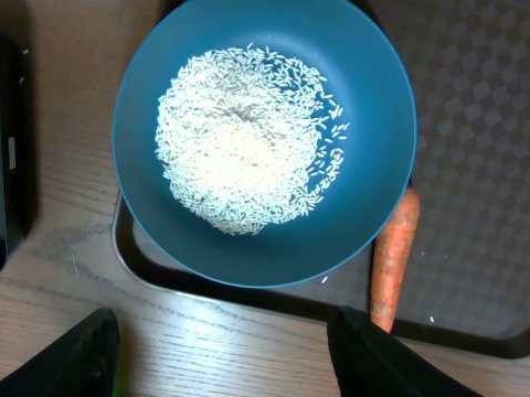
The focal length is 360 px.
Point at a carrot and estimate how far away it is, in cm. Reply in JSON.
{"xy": [394, 240], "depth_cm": 28.0}
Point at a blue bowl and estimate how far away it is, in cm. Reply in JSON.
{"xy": [318, 31], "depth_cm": 25.1}
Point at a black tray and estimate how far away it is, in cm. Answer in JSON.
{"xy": [485, 49], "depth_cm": 27.8}
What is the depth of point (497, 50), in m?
0.279
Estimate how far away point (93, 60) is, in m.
0.262
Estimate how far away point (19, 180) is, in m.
0.266
